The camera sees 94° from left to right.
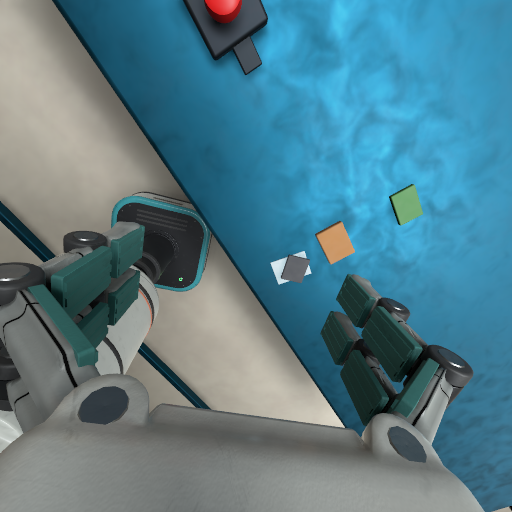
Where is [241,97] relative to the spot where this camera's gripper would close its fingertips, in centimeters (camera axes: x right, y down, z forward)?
(-1.7, -29.0, 26.3)

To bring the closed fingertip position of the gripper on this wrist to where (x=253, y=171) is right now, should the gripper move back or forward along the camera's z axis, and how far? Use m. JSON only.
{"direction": "forward", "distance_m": 0.311}

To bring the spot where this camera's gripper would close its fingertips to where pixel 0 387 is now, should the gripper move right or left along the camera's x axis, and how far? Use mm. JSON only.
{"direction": "left", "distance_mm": 71}

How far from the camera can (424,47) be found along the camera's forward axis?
1.298 feet

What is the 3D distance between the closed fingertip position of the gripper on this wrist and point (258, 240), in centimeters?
37.0

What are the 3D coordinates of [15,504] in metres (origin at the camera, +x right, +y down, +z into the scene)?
(-0.029, 0.030, 0.029)

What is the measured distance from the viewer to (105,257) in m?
0.095

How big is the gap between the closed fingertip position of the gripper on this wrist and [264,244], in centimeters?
37.3

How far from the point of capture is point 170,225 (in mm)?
1151

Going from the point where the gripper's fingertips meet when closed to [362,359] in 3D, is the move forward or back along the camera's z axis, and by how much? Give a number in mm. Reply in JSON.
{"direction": "back", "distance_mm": 27}

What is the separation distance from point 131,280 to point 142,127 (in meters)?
0.400

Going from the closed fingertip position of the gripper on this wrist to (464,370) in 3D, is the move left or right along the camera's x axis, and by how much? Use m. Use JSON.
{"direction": "right", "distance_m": 0.081}

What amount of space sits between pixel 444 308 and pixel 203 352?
1.517m

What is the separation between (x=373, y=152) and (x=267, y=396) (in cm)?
199.9

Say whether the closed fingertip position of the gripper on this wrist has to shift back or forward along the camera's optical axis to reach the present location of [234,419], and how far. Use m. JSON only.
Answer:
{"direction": "back", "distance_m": 0.097}

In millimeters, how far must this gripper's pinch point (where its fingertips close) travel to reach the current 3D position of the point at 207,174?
364

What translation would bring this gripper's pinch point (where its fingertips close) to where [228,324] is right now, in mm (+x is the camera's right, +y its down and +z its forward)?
(-180, 451, 1493)

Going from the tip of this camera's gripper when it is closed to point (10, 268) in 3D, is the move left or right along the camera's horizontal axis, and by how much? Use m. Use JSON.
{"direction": "left", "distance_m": 0.062}

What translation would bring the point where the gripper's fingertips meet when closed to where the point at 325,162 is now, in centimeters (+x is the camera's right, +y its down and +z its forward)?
(14.1, -19.7, 31.1)

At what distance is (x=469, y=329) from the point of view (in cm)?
64.0
